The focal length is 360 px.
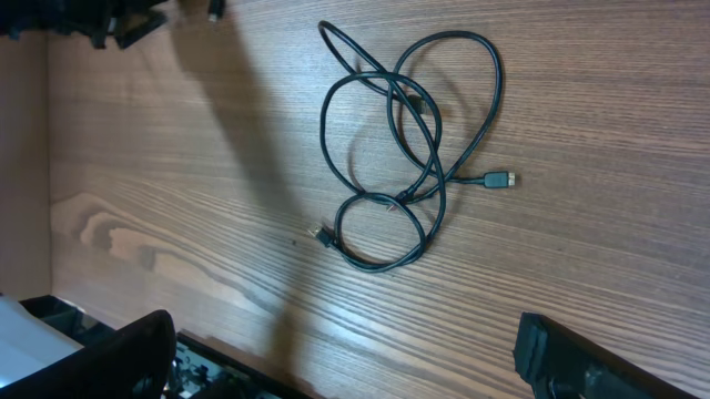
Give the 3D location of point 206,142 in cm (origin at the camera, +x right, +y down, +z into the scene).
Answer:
(-20.4, -8.0, 50.6)

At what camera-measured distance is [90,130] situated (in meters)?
0.634

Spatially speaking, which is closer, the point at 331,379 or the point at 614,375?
the point at 614,375

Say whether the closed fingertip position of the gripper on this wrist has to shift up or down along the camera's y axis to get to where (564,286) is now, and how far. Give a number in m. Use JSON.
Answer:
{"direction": "down", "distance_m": 0.044}

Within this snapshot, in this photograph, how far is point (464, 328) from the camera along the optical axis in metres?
0.365

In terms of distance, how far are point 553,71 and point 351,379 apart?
0.393 m

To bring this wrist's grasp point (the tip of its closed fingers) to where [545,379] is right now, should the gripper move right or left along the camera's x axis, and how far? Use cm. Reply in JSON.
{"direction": "right", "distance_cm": 4.6}

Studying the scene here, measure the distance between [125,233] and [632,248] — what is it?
27.44 inches

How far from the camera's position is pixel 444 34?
1.133 feet

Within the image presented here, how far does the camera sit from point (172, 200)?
1.805ft

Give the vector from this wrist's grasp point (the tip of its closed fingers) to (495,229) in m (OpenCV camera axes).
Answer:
(0.138, -0.005, 0.249)

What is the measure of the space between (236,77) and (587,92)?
396mm

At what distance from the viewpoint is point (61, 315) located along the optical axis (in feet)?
6.470

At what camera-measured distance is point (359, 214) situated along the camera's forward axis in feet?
1.337

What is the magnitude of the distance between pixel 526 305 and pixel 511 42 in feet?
0.798

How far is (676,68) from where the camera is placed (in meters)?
0.274

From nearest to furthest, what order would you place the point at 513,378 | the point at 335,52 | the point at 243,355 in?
1. the point at 513,378
2. the point at 335,52
3. the point at 243,355

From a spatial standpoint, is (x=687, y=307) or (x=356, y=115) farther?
(x=356, y=115)

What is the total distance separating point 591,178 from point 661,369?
0.166 meters

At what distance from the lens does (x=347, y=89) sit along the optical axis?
1.315 ft

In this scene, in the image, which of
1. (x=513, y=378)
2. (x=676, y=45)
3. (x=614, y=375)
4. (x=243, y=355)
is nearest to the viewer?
(x=614, y=375)

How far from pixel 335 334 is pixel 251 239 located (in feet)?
0.544

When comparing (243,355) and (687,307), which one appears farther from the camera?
(243,355)

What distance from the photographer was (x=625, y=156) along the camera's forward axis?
293 mm

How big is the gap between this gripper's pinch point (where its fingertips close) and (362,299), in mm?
332

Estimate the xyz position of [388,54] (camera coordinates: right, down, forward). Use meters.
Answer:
(0.039, -0.151, 0.376)

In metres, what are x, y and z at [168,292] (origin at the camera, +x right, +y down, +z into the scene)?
(-0.295, 0.150, 0.576)
